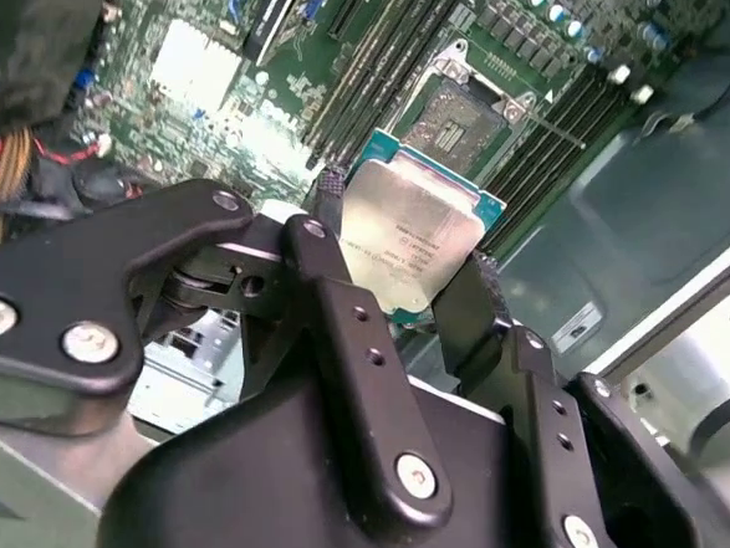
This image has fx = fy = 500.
Q: Estimate how far from the lens the cpu @ (423, 220) is. Reply in plain English.
A: The cpu @ (423, 220) is at a depth of 14 cm.
Q: The surface at (670, 62) to the cpu @ (423, 220), how far? Reply in plain English.
A: From the surface at (670, 62) to the cpu @ (423, 220) it is 26 cm.
Q: Would you say the surface at (424, 493) is behind the surface at (39, 102), depth-wise, from the camera's view? Reply YES or NO.
A: NO.
